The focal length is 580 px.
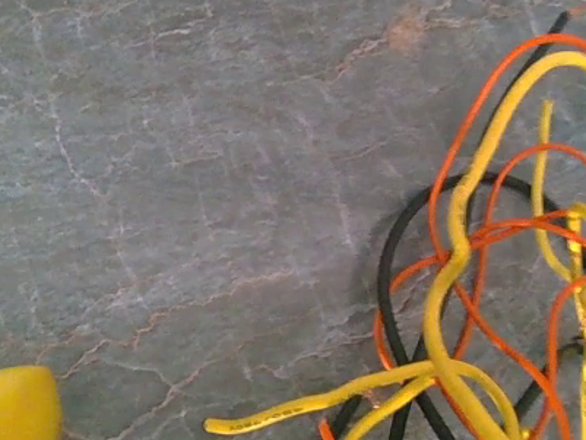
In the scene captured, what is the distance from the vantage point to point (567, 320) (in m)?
0.179

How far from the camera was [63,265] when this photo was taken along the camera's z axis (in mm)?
125

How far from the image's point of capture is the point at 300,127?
155 mm

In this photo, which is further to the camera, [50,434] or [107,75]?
[107,75]

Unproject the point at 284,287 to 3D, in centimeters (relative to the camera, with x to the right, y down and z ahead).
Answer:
(-0.2, 1.6, 14.4)

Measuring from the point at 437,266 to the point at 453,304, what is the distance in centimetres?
1.2

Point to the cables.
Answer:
[526, 312]

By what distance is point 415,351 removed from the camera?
0.505 ft

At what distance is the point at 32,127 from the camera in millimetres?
128

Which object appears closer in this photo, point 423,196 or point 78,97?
point 78,97

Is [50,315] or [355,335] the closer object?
[50,315]

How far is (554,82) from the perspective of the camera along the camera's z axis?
0.201m

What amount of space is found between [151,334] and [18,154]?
0.048 metres

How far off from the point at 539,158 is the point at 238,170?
0.105 metres

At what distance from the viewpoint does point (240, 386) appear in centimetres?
13.5

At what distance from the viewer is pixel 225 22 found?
6.01 inches

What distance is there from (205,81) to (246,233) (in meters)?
0.040

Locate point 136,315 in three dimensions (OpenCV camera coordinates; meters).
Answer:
(-0.034, 0.021, 0.129)
